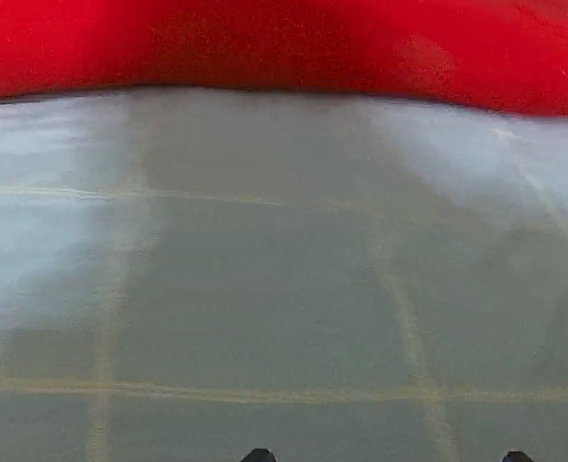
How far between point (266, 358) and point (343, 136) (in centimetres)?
20.0

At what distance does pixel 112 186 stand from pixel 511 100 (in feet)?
1.153

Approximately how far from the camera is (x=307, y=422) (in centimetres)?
20.7

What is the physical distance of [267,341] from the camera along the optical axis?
237 mm

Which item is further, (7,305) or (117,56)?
(117,56)

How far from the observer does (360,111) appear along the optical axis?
41.3 cm

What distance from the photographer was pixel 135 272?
0.843 ft

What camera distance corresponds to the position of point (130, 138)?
34.4 cm

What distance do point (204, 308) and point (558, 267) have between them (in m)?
0.221

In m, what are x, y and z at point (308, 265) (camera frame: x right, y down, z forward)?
(0.012, 0.018, 0.278)

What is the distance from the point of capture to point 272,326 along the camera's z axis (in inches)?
9.63

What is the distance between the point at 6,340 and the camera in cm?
21.7

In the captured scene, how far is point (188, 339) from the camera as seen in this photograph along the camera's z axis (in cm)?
23.2

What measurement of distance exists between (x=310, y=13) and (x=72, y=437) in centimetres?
33.4

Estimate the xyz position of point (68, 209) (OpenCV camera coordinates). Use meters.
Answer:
(-0.122, -0.016, 0.286)

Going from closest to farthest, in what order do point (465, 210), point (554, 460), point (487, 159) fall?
point (554, 460) → point (465, 210) → point (487, 159)

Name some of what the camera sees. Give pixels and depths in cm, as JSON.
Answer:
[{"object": "red garment", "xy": [324, 16], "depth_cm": 39.6}, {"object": "bare green mat", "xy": [253, 280], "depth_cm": 26.4}]

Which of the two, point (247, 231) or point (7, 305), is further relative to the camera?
point (247, 231)
